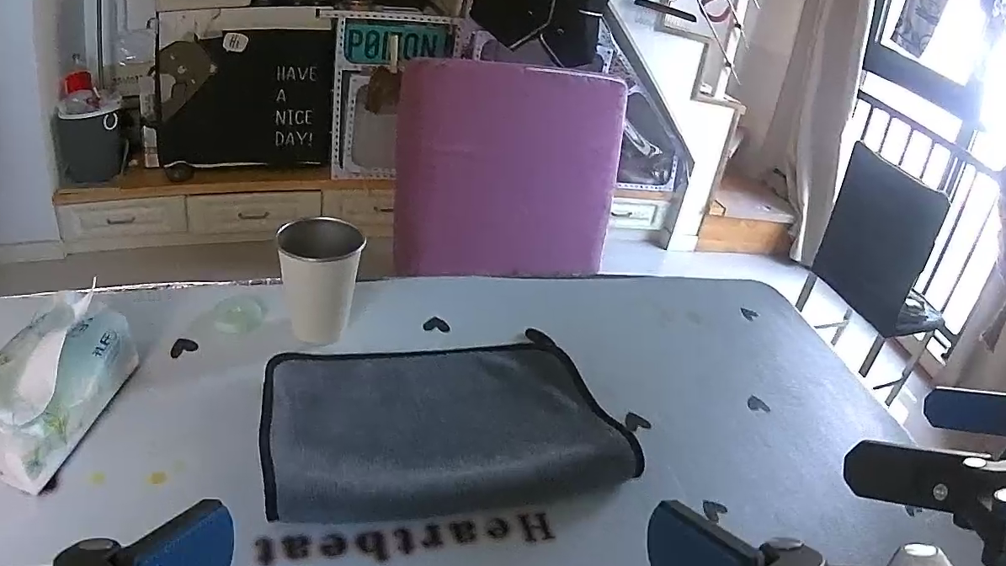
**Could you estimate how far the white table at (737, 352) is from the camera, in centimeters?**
68.5 centimeters

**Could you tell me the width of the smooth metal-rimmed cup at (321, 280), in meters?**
0.072 meters

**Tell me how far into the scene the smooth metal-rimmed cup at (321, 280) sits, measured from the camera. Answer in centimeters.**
55.6 centimeters

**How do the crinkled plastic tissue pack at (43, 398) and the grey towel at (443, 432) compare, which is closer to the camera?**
The crinkled plastic tissue pack

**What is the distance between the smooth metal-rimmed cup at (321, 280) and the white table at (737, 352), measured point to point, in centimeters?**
48.0 centimeters

